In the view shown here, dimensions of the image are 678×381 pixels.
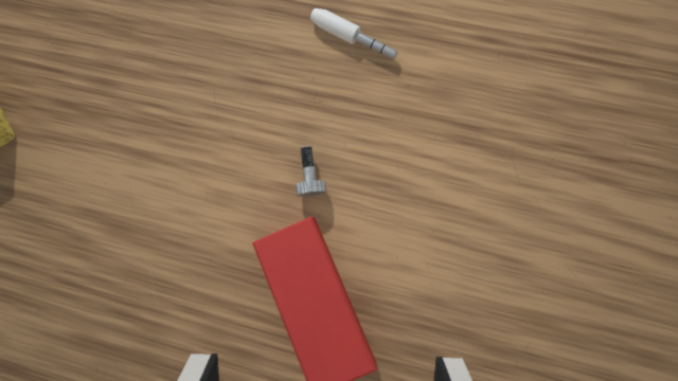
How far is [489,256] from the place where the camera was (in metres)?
0.252

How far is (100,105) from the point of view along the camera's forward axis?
0.287 metres

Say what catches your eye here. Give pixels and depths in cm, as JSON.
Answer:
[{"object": "plug", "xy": [349, 32], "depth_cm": 26.7}, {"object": "block", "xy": [315, 304], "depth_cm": 23.7}, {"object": "bolt", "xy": [309, 176], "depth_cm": 25.4}]

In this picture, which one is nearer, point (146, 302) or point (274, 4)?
point (146, 302)

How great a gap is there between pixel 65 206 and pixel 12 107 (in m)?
0.085

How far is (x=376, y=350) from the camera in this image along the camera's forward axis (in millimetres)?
250

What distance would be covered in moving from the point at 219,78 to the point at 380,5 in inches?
4.73

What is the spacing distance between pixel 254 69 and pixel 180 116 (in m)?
0.060

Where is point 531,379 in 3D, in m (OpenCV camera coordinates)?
(0.112, 0.110, 0.241)

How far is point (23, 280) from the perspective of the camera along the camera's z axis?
0.899ft

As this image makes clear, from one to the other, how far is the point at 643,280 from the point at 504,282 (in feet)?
0.260

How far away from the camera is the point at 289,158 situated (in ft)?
0.888

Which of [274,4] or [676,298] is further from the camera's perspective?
[274,4]

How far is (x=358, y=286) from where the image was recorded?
0.839ft

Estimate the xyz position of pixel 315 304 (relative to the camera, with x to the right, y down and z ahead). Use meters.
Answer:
(-0.014, 0.065, 0.237)

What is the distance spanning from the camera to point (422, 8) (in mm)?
277

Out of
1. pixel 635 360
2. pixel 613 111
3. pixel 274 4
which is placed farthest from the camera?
pixel 274 4

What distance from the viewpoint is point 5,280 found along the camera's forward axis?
10.83 inches
